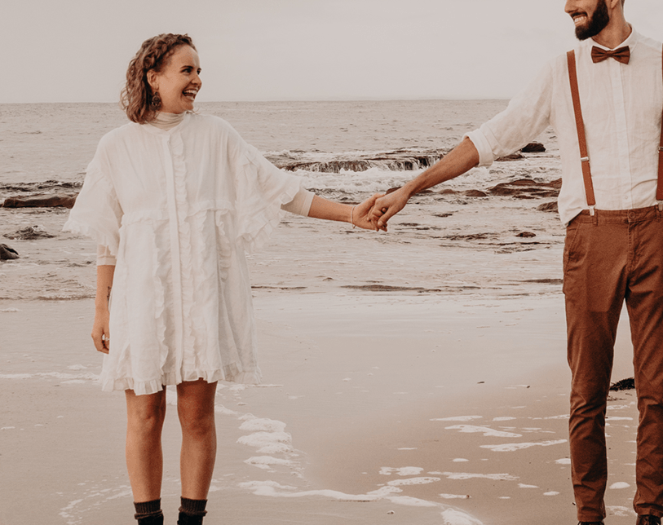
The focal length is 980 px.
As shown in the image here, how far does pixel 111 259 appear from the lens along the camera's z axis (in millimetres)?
3277

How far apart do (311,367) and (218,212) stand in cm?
307

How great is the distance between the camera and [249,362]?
327 cm

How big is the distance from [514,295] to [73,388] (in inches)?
183

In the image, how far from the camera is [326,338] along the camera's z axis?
23.0 ft

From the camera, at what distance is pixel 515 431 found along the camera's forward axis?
468cm

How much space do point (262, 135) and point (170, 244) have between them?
4885 cm

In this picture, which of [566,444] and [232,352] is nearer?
[232,352]

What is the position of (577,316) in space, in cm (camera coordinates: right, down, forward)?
(82, 18, 323)

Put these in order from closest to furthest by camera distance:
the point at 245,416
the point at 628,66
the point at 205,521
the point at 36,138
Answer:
1. the point at 628,66
2. the point at 205,521
3. the point at 245,416
4. the point at 36,138

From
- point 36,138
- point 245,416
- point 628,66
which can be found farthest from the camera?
point 36,138

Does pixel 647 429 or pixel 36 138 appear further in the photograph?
pixel 36 138

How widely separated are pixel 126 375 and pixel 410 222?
13561 mm

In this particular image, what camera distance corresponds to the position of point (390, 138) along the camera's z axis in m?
49.6

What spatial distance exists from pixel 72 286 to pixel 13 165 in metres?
25.9

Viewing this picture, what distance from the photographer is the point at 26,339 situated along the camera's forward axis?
717 cm

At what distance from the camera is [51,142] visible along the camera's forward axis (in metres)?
47.0

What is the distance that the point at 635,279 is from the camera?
315 centimetres

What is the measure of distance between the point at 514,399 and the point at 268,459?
1.50 meters

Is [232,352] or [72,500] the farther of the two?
[72,500]

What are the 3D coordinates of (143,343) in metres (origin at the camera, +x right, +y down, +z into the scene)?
(-0.59, 0.25, 3.09)

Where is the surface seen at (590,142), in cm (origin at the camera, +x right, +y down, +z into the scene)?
(86, -40, 319)

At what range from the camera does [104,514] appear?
3.83m
